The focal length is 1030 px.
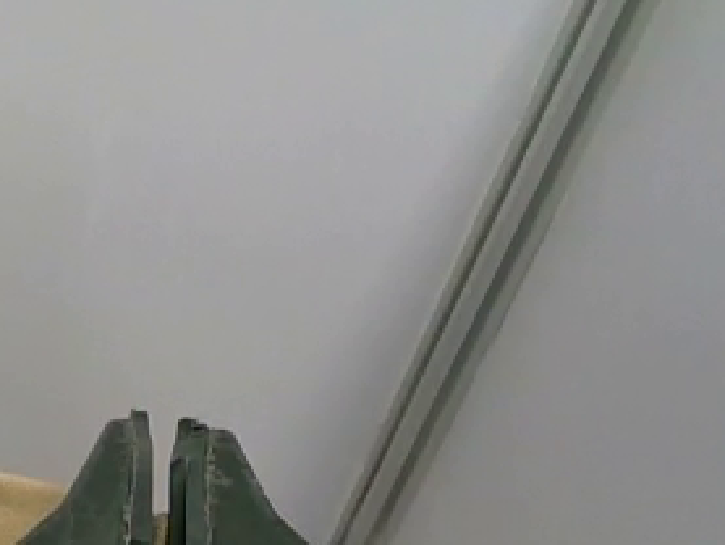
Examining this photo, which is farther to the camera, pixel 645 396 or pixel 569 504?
pixel 569 504

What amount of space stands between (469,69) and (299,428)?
0.272 meters

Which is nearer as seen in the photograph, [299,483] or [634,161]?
[634,161]

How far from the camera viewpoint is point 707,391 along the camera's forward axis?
521 mm

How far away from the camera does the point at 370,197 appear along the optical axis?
24.99 inches

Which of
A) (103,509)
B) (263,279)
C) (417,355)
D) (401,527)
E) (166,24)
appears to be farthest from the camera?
(401,527)

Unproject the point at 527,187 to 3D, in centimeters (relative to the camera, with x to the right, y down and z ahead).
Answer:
(9.5, -5.0, 63.6)

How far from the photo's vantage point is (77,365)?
0.634 metres

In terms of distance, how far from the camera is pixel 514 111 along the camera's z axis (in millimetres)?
635

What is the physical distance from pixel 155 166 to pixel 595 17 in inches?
10.04

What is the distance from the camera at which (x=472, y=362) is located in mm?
699

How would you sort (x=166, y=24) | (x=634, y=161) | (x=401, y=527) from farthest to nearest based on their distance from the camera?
(x=401, y=527) → (x=634, y=161) → (x=166, y=24)

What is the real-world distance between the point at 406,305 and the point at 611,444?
0.557 ft

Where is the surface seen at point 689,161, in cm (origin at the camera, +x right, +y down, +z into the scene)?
(16.3, -5.5, 55.5)

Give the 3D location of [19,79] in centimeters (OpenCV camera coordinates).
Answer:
(-18.1, -10.2, 52.7)

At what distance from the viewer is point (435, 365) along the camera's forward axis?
701mm

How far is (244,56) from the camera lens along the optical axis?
56.2 centimetres

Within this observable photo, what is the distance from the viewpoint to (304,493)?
0.761 metres

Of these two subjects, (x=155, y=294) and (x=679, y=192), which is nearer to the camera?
(x=679, y=192)

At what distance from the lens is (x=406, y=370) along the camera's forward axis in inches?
28.32

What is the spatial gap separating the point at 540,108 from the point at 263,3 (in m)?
0.178

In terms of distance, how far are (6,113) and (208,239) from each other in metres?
0.143

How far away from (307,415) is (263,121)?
227 mm
